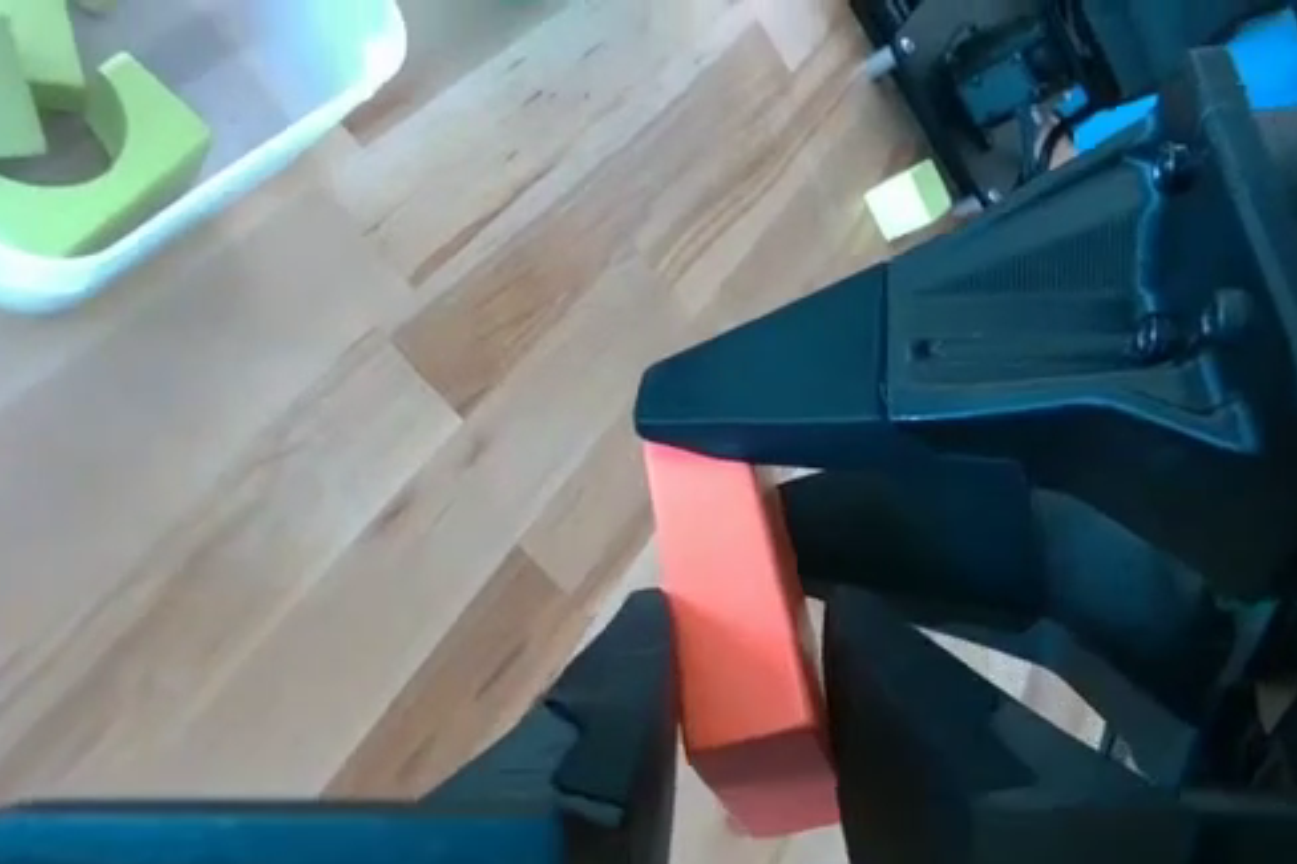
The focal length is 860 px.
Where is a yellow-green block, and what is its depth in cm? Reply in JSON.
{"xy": [910, 200], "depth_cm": 48.2}
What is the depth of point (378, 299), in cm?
29.5
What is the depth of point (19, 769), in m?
0.215
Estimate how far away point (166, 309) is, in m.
0.253
